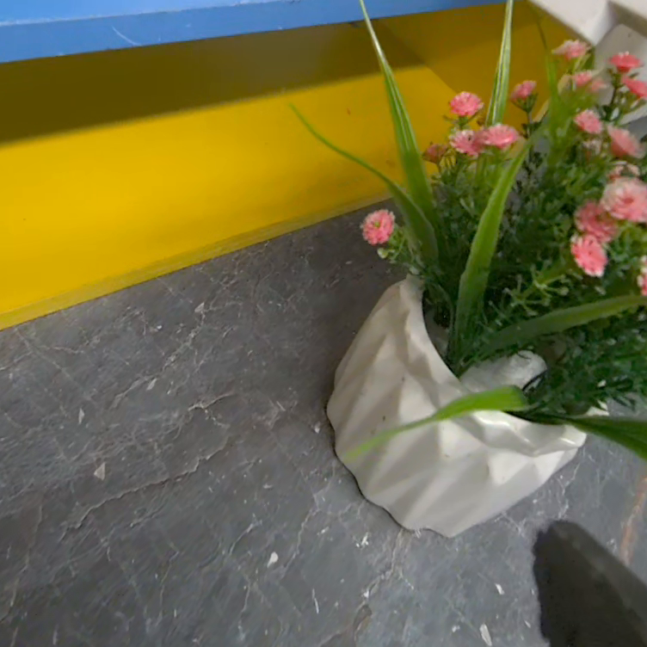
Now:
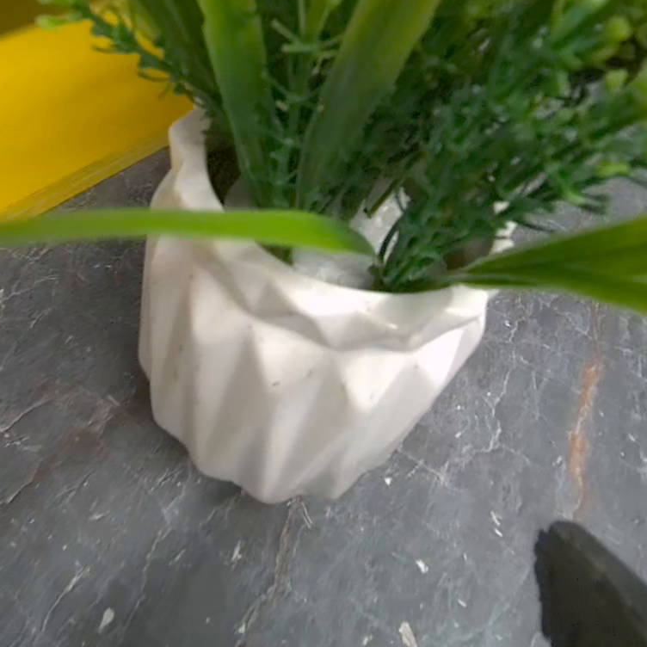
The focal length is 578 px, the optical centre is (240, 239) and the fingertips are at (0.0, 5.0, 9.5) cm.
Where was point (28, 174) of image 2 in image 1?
[228, 225]
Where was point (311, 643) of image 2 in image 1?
[415, 618]
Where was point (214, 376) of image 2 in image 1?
[403, 441]
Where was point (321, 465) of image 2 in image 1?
[453, 513]
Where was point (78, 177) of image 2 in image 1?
[260, 232]
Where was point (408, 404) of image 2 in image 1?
[522, 487]
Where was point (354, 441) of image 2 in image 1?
[481, 502]
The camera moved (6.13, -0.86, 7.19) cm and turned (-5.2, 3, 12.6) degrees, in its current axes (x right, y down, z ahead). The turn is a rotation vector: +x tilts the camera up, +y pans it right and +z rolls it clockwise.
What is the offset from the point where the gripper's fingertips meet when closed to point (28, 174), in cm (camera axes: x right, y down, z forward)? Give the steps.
Same point in image 1: (228, 225)
Lens distortion: small
Without the rotation = (228, 225) rotated by (5.2, -3, -12.6) degrees = (189, 179)
Disparity in x = 189 - 28 = 161 px
Pixels from centre = 189 - 240 = -51 px
Depth = (focal length × move right - pixels from centre × move ahead) / disparity = (578 × 6.13 - (-51) × 7.19) / 161 = (3543.14 - (-366.69)) / 161 = 3909.83 / 161 = 24.3 cm
Right of the camera = (x - centre x) × depth / focal length = (28 - 240) × 24.3 / 578 = -8.9 cm
Down from the camera = (y - centre y) × depth / focal length = (174 - 239) × 24.3 / 578 = -2.7 cm
Offset = (right, down, depth) - fingertips = (-8.9, -2.7, 24.3) - (0.0, 5.0, 9.5) = (-8.9, -7.7, 14.8) cm
Is that point where the fingertips would close? no
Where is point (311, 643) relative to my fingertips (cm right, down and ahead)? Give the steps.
Same point in image 1: (415, 618)
Lens distortion: small
Without the rotation = (415, 618) rotated by (5.2, -3, -12.6) degrees = (442, 502)
Disparity in y = 502 - 643 = -141 px
Pixels from centre = 502 - 239 = 263 px
Depth = (focal length × move down - pixels from centre × move ahead) / disparity = (578 × (-0.86) - 263 × 7.19) / (-141) = (-497.08 - 1890.97) / (-141) = -2388.05 / (-141) = 16.9 cm
Right of the camera ≈ 2.1 cm
Down from the camera ≈ 11.1 cm
Offset = (right, down, depth) - fingertips = (2.1, 11.1, 16.9) - (0.0, 5.0, 9.5) = (2.1, 6.1, 7.4) cm
Is that point where the fingertips would close? no
